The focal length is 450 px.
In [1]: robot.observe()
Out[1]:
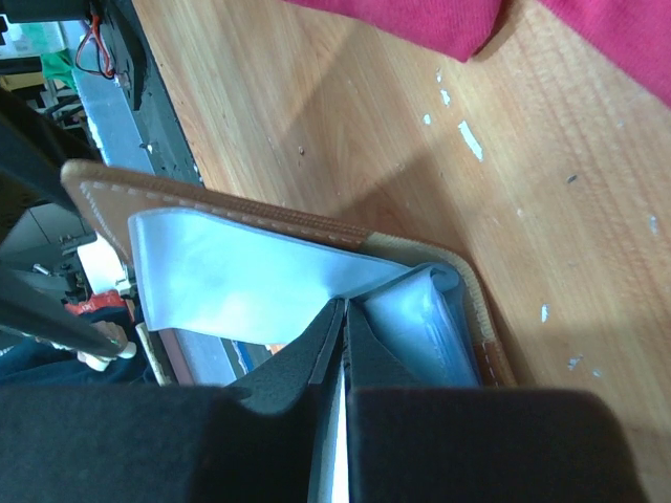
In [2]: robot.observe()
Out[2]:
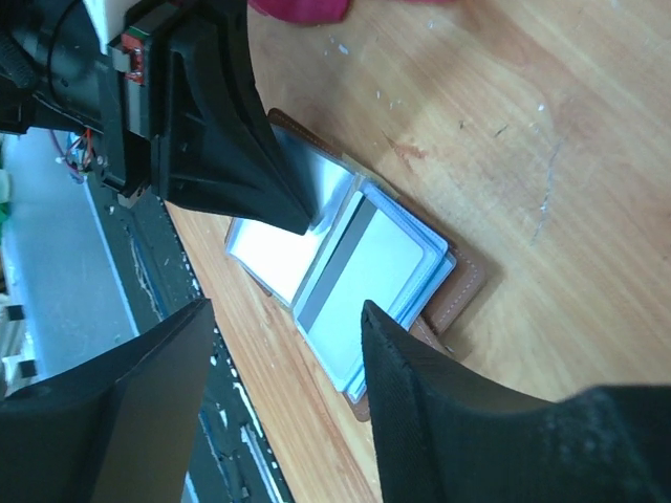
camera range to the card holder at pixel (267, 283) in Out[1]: 5.2 inches
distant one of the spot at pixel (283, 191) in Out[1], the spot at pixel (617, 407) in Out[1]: the spot at pixel (283, 191) in Out[1]
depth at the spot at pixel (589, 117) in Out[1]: 2.7 inches
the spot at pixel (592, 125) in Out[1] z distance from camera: 2.7 inches
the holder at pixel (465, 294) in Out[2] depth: 8.2 inches
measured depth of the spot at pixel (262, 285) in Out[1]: 5.2 inches
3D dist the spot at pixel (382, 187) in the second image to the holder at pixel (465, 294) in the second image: 2.6 inches
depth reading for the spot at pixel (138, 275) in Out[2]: 16.9 inches
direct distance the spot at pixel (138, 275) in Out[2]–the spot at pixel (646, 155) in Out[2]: 16.0 inches
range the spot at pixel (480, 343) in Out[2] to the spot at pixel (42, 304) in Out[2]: 27.6 inches
